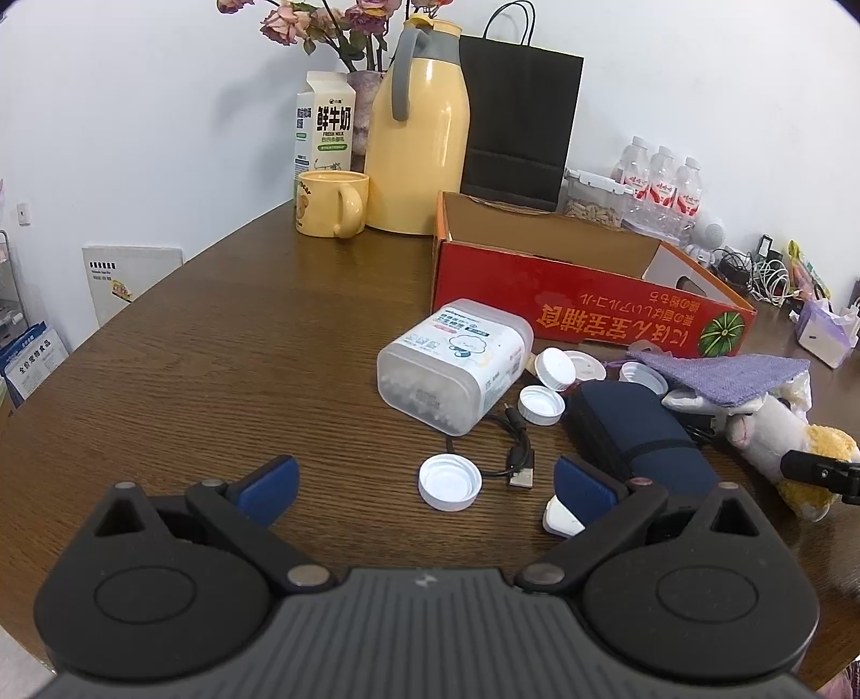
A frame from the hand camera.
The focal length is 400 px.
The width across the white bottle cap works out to 0.031 m.
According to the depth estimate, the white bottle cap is 0.188 m from the camera.
